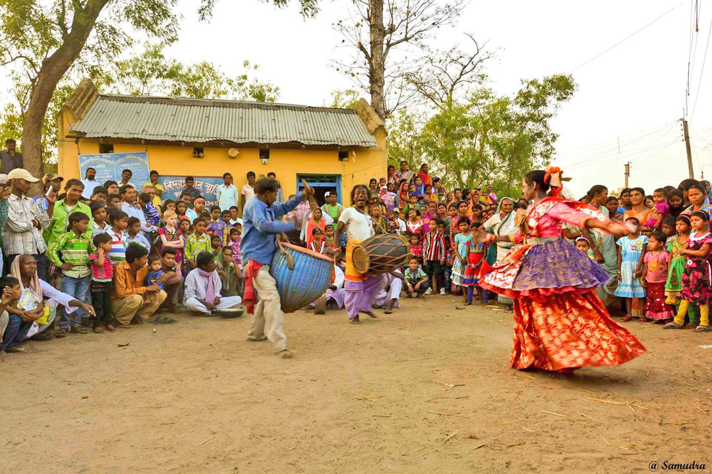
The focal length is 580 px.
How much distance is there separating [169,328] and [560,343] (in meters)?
5.31

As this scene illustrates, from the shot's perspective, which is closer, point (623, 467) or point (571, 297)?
point (623, 467)

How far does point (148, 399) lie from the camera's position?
4.55 metres

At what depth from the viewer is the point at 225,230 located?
11.5 m

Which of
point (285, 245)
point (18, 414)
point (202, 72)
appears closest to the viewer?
point (18, 414)

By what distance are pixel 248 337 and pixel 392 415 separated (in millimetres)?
3209

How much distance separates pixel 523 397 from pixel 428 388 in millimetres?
743

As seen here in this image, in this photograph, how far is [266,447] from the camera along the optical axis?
354 centimetres

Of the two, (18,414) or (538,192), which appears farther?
(538,192)

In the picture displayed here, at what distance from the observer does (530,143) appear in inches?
881

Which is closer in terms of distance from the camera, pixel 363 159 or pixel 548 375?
pixel 548 375

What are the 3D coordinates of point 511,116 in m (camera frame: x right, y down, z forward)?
(5.91, -4.58, 22.20)

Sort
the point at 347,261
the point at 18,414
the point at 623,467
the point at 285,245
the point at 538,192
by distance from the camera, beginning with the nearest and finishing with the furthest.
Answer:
the point at 623,467 < the point at 18,414 < the point at 538,192 < the point at 285,245 < the point at 347,261

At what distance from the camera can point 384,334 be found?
23.6 feet

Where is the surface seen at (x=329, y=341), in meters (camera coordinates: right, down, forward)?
(-0.31, 1.22, 6.80)

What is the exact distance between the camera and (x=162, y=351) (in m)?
6.39

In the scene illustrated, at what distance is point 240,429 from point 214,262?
5.75 metres

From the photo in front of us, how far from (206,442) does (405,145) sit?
24.2m

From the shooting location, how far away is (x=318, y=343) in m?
6.69

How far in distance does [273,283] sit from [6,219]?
3.29m

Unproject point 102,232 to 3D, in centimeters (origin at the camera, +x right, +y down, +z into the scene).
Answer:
(-351, -7, 807)

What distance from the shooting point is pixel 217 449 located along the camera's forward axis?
11.6 feet

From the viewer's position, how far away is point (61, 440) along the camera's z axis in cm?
374
